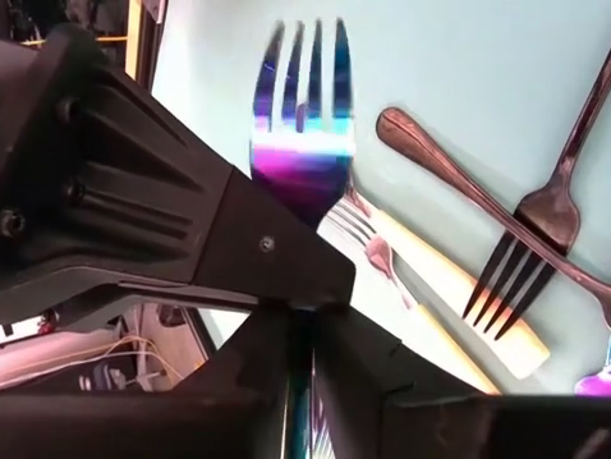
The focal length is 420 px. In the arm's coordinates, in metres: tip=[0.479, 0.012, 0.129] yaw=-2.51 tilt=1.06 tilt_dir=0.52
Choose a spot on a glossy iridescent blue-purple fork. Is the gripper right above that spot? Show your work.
Glossy iridescent blue-purple fork: pixel (605, 384)
Where the gripper would land: (552, 241)
Gap right in the image ~ 0.027 m
Gap up in the image ~ -0.053 m
Image right, in the arm's axes = (cos(yaw), sin(yaw)) = (cos(-2.51), sin(-2.51)) = (-0.807, -0.590)
Image up, in the arm's axes = (-sin(yaw), cos(yaw)) = (0.590, -0.807)
Move = gap right * image right + gap up * image up = 0.027 * (-0.807, -0.590) + (-0.053) * (0.590, -0.807) = (-0.053, 0.027) m
New position = tip + move = (0.479, 0.012) + (-0.053, 0.027) = (0.426, 0.039) m
Distance to move = sqrt((-0.053)**2 + 0.027**2) = 0.059 m
Lined up (within 0.02 m)? 0.059 >= 0.02, so no
